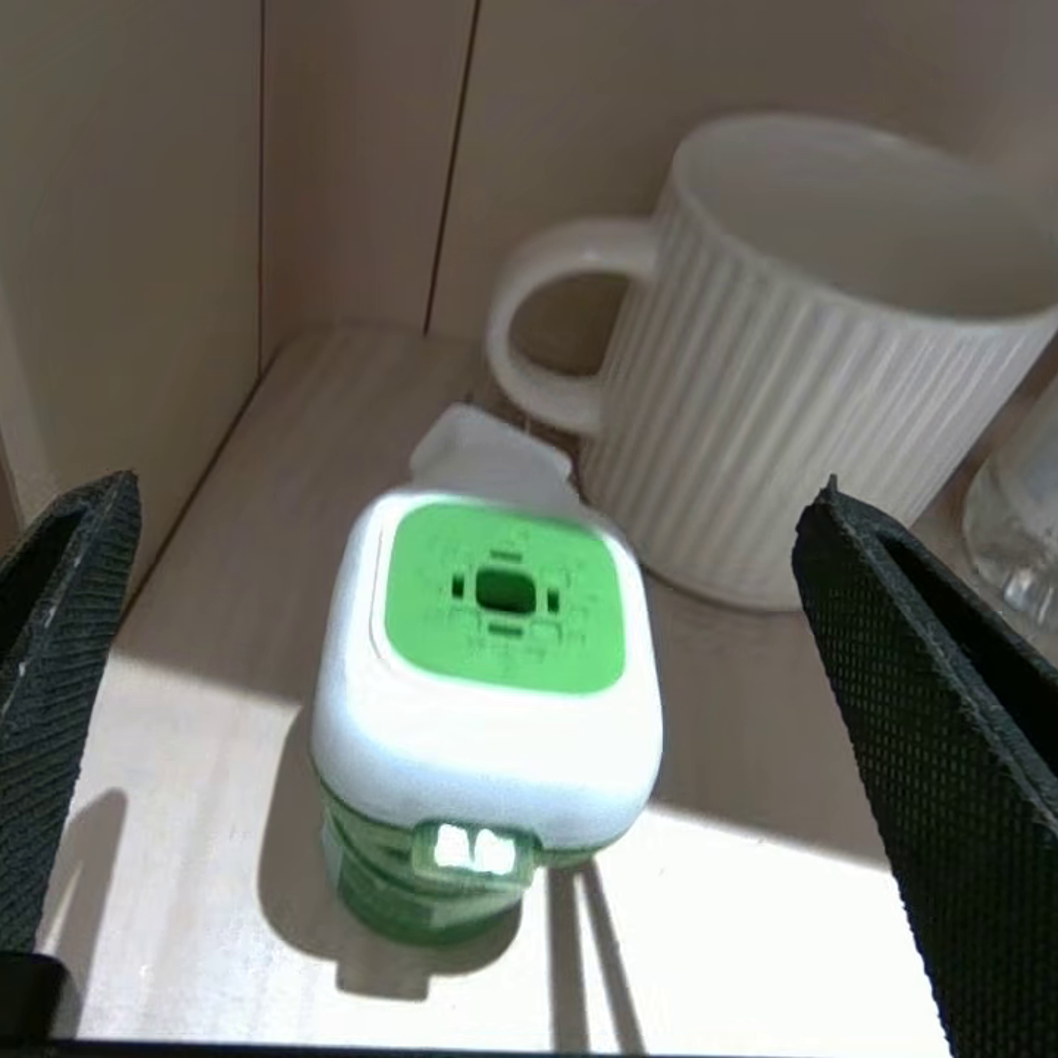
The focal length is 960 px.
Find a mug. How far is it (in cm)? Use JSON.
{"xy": [817, 351], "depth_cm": 19.2}
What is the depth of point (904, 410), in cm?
19.7
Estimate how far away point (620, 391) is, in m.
0.239
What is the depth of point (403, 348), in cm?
32.5
